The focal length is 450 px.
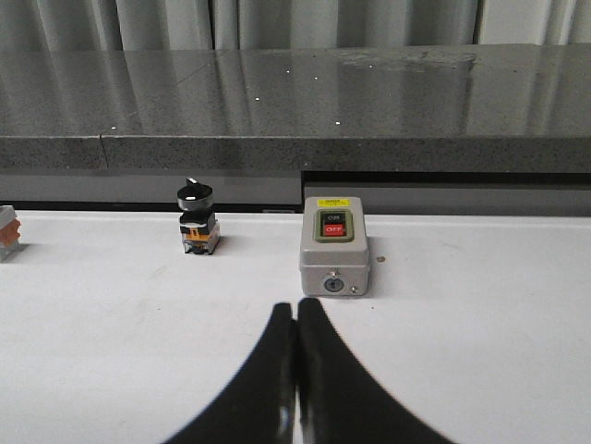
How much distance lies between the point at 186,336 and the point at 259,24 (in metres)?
0.871

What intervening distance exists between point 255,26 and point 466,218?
745 millimetres

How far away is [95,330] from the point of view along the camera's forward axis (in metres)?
0.367

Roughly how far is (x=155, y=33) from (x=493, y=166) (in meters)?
0.898

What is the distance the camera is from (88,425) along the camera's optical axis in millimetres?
292

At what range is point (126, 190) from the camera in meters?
0.546

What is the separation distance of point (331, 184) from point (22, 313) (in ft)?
1.073

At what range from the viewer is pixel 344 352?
8.6cm

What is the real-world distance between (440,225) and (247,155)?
223mm

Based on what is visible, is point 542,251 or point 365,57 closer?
point 542,251

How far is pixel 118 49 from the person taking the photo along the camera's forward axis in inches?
43.36

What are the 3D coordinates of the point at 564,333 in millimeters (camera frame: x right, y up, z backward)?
(207, -93, -350)

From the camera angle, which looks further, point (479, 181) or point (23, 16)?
point (23, 16)

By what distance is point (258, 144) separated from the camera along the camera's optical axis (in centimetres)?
49.1

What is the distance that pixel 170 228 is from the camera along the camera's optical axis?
1.671 ft

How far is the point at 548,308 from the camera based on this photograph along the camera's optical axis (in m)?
0.375

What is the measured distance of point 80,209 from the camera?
55.8cm

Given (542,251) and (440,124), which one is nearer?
(542,251)

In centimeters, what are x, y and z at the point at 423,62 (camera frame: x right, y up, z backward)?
(23.8, 27.0, -83.1)

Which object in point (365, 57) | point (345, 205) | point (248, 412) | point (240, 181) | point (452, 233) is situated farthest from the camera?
point (365, 57)

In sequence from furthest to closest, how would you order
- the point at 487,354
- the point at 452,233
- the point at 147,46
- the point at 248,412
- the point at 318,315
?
the point at 147,46
the point at 452,233
the point at 487,354
the point at 318,315
the point at 248,412

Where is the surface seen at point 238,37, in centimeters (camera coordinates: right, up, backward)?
(-12.5, 40.1, -105.6)

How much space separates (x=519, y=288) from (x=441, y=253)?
0.247ft
